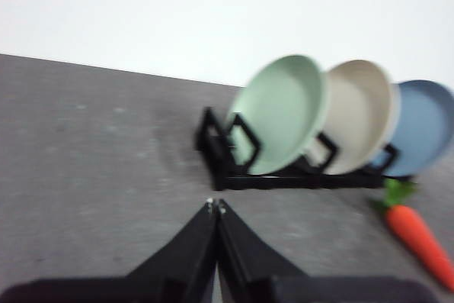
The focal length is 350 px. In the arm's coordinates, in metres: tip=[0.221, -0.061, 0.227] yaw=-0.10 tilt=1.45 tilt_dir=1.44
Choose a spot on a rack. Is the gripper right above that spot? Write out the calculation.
Rack: pixel (214, 143)
Spot straight below the gripper: below the image
Offset right in the image: about 0.040 m
Offset up in the image: about 0.364 m
Image right, in the arm's axes = (cos(yaw), sin(yaw)) = (cos(-0.10), sin(-0.10)) = (0.995, -0.100)
Image up, in the arm's axes = (-sin(yaw), cos(yaw)) = (0.100, 0.995)
Move = offset right * image right + offset up * image up = 0.040 * (0.995, -0.100) + 0.364 * (0.100, 0.995) = (0.076, 0.358) m
Target = tip + move = (0.221, -0.061) + (0.076, 0.358) = (0.297, 0.297) m
Length of the move = sqrt(0.076^2 + 0.358^2) = 0.366 m
Lined up (within 0.02 m)? 0.366 >= 0.02, so no
